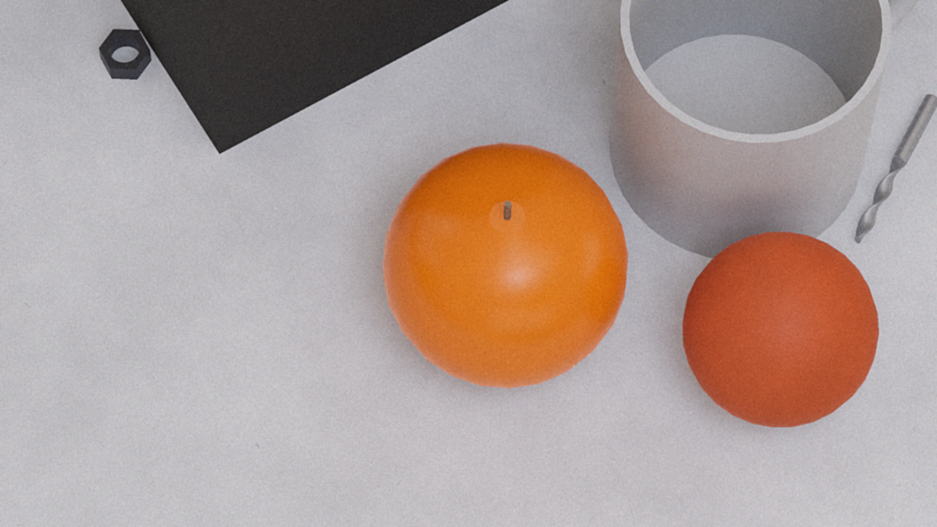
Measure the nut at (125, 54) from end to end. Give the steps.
Physical span ≈ 1.8 cm
Opposite edges: (99, 54), (150, 54)
Span in the image = 150 − 99 = 51 px
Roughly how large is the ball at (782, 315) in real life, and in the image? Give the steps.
Physical span ≈ 6.6 cm
Opposite edges: (762, 425), (798, 233)
Span in the image = √((798 − 762)² + (425 − 233)²) = 195 px
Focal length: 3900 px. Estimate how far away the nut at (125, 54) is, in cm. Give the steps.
Depth = focal length × physical span ÷ span in the image = 3900 × 1.8 ÷ 51 = 137.6 cm
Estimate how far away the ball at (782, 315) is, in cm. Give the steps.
Depth = focal length × physical span ÷ span in the image = 3900 × 6.6 ÷ 195 = 132.0 cm
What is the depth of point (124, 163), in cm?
138.6
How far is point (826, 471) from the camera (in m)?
1.339
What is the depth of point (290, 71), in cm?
136.3
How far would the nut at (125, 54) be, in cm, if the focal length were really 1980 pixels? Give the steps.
Depth = focal length × physical span ÷ span in the image = 1980 × 1.8 ÷ 51 = 69.9 cm
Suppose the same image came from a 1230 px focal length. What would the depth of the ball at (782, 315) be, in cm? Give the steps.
Depth = focal length × physical span ÷ span in the image = 1230 × 6.6 ÷ 195 = 41.6 cm
